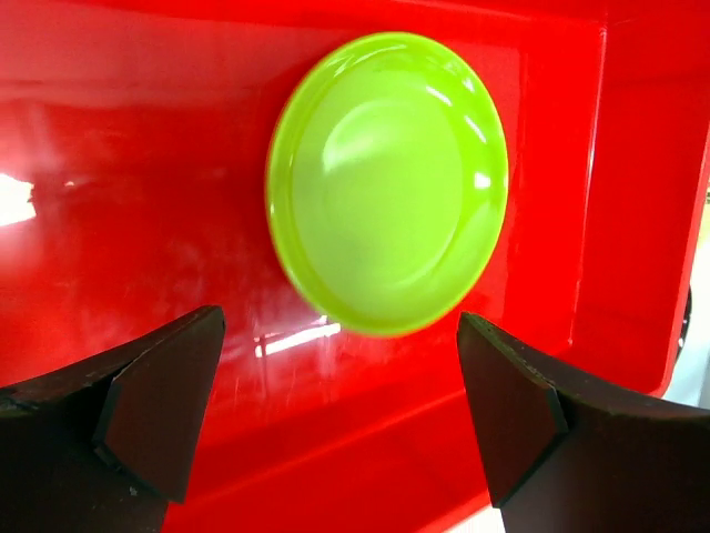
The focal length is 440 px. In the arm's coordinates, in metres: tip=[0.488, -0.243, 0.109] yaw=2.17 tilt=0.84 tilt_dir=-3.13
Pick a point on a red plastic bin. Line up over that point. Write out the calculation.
Red plastic bin: pixel (141, 106)
Spot straight below the gripper: (257, 273)
Error right in the image: about -0.047 m
Error up in the image: about 0.075 m
Image right, in the arm's axes = (cos(yaw), sin(yaw)) = (cos(2.17), sin(2.17)) = (-0.564, 0.826)
Image up, in the arm's axes = (-sin(yaw), cos(yaw)) = (-0.826, -0.564)
Move = error right * image right + error up * image up = -0.047 * (-0.564, 0.826) + 0.075 * (-0.826, -0.564) = (-0.035, -0.081) m
New position = tip + move = (0.488, -0.243) + (-0.035, -0.081) = (0.453, -0.324) m
Length of the move = sqrt((-0.035)^2 + (-0.081)^2) = 0.088 m
Lined up to begin with (within 0.02 m)? 0.088 >= 0.02, so no
